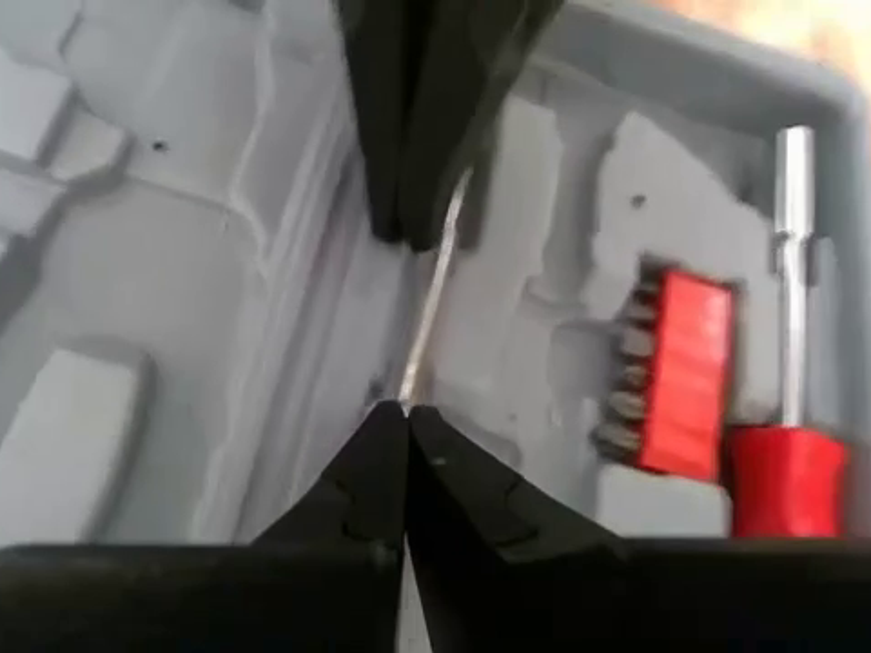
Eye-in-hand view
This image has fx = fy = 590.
**I need to center on the red-handled driver. Shift left or right?
a) left b) right**
b)

**Sideways and up-down adjustment to point the claw at the thin metal shaft located at 795,138?
a) right by 11.5 cm, then down by 5.1 cm b) right by 11.5 cm, then up by 5.1 cm c) left by 11.5 cm, then down by 5.1 cm d) left by 11.5 cm, then up by 5.1 cm**
b)

**How much should the claw move across and up or down to aim at the red bit holder located at 659,434?
a) right by 6.2 cm, then down by 1.4 cm b) left by 6.2 cm, then down by 1.4 cm**
a)

**Along the approach vector, what's the offset from the TCP to the red-handled driver?
a) 3.8 cm b) 2.3 cm c) 10.5 cm d) 6.3 cm**
b)

**In the wrist camera's image, what's the vertical gap between the red-handled driver and the gripper's pointing direction? (Unit: centimetres)**
Down by 2.0 cm.

**How far is the thin metal shaft located at 795,138 beyond where the jaws currently end, along the gripper axis?
a) 7.8 cm b) 11.7 cm**
a)

